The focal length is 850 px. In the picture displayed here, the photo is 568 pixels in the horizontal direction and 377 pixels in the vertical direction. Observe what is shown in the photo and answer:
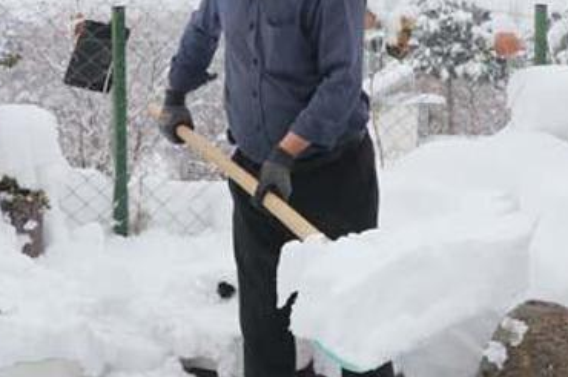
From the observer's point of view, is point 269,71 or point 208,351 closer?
point 269,71

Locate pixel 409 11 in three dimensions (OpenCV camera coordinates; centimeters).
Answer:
(78, -110, 525)

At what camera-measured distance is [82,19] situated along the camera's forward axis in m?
4.64

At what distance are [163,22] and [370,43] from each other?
5.35ft

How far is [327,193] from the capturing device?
2.50m

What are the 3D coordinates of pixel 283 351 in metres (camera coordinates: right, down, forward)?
(0.00, 0.49, 2.59)

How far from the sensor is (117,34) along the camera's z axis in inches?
174

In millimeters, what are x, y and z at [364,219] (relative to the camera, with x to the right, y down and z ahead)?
(241, 93, 2549)

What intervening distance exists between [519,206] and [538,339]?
60.8 inches

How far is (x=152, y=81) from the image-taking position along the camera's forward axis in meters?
7.23

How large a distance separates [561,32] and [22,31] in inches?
765

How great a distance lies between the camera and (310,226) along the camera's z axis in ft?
7.58

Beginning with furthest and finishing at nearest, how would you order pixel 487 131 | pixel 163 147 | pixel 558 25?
pixel 558 25
pixel 487 131
pixel 163 147

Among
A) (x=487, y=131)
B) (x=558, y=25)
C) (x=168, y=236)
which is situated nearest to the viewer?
(x=168, y=236)

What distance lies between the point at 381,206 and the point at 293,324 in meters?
2.20

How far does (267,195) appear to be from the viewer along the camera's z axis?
2308mm

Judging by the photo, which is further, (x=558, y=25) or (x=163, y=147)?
(x=558, y=25)

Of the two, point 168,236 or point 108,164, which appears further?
point 108,164

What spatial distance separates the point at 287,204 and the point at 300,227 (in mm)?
237

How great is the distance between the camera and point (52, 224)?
151 inches

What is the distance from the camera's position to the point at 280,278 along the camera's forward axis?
2.20 meters

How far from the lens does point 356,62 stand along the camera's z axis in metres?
2.32

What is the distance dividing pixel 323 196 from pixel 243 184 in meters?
0.24
